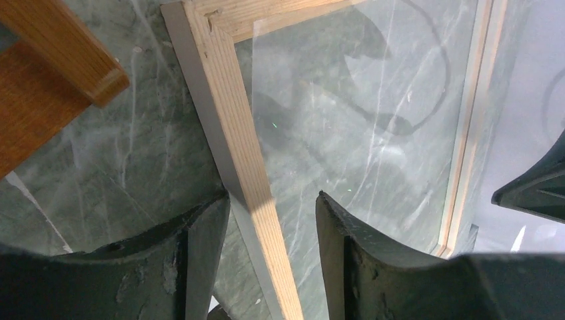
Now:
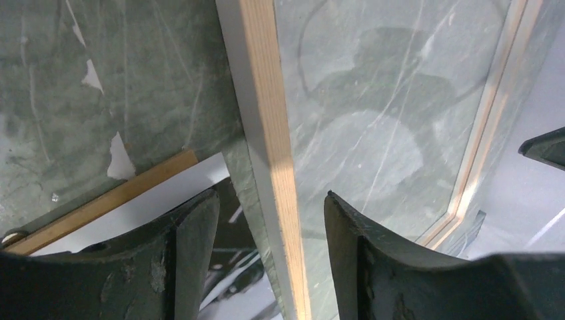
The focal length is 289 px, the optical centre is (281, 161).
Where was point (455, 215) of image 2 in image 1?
[446, 245]
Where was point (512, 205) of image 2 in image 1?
[501, 218]
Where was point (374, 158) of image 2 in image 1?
hidden
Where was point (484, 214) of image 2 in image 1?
[476, 227]
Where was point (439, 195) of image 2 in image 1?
[427, 231]
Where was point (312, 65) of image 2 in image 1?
[285, 184]
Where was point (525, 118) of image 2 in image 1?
[499, 138]
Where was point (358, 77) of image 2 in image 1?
[330, 175]
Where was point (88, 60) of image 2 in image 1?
hidden
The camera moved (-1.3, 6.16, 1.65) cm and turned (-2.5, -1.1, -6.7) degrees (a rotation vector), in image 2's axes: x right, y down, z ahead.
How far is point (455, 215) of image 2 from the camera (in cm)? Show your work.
In image 1: (446, 245)
Lens distortion: small
With the camera's turn undone = (446, 245) rotated by (2.5, 1.1, 6.7) degrees = (441, 251)
Parallax in y = 251 - 215 = 36 px
Pixels from centre = 251 - 161 = 90 px
Depth = (focal length * move down - pixels from centre * move ahead) / parallax = (289 * 6.16 - 90 * 1.65) / 36 = (1780.24 - 148.5) / 36 = 1631.74 / 36 = 45.3 cm
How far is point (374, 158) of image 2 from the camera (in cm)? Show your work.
In image 1: hidden, so can't triangulate
Depth: about 25.1 cm
